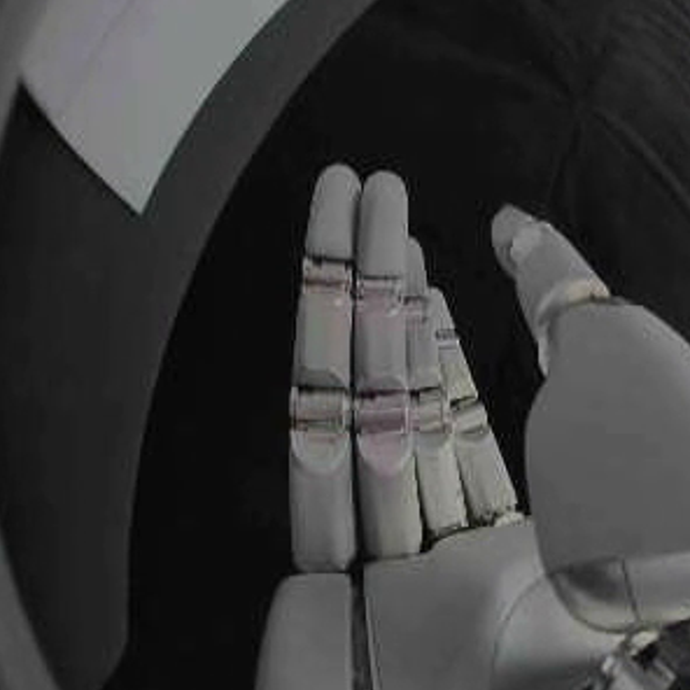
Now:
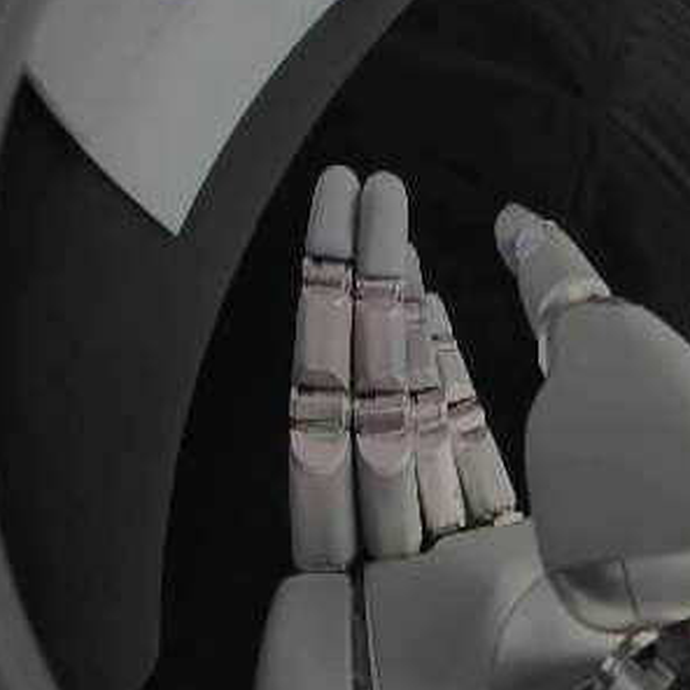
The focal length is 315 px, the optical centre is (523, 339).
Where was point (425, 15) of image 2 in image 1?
[409, 4]
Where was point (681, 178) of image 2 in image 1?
[665, 176]
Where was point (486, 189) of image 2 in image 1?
[466, 183]
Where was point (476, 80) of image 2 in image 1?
[458, 71]
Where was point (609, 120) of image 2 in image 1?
[592, 115]
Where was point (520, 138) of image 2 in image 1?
[501, 131]
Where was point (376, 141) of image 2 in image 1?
[354, 129]
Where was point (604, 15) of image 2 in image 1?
[591, 11]
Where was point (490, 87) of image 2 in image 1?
[472, 78]
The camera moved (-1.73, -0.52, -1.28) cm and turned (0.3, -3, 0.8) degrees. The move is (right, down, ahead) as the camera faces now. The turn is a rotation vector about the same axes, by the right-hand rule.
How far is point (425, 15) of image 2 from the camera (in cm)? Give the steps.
In image 1: (409, 4)
Lens distortion: too large to triangulate
Depth ≈ 69.5 cm
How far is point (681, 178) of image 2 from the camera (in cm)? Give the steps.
In image 1: (665, 176)
Lens distortion: too large to triangulate
Depth ≈ 105.7 cm
